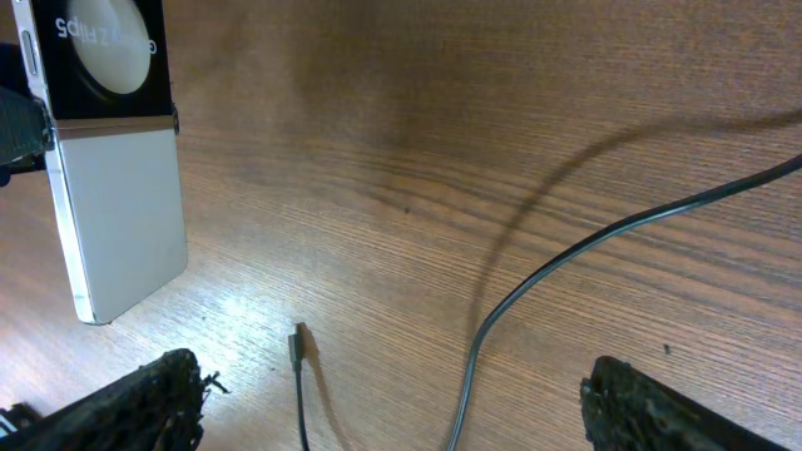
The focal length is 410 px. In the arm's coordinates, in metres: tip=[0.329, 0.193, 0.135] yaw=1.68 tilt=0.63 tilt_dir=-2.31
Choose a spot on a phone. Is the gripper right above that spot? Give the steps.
Phone: pixel (93, 41)
Spot straight below the gripper: (508, 298)
Error right in the image ≈ -0.129 m
Error up in the image ≈ 0.106 m
Image right, in the arm's axes = (cos(yaw), sin(yaw)) = (cos(1.68), sin(1.68)) = (-0.109, 0.994)
Image up, in the arm's axes = (-sin(yaw), cos(yaw)) = (-0.994, -0.109)
Move = error right · image right + error up · image up = -0.129 · (-0.109, 0.994) + 0.106 · (-0.994, -0.109) = (-0.091, -0.140) m
Target = tip + move = (0.329, 0.193) + (-0.091, -0.140) = (0.238, 0.053) m
Distance to move = √((-0.091)² + (-0.140)²) = 0.167 m
Lined up (within 0.02 m)? 0.167 ≥ 0.02, so no
